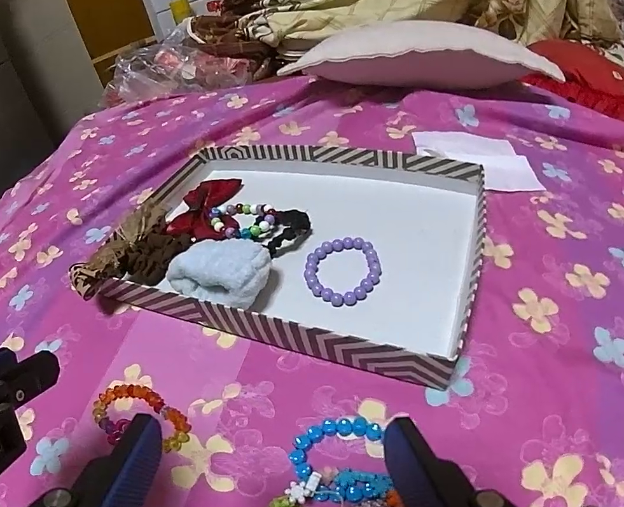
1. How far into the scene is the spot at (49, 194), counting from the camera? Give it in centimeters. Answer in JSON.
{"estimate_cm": 59.1}
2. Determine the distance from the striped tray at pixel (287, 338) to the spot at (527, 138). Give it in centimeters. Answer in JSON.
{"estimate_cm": 44.3}
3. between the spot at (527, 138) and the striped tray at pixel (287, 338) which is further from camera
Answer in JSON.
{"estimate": "spot at (527, 138)"}
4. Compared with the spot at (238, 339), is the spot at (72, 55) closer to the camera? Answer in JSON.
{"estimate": false}
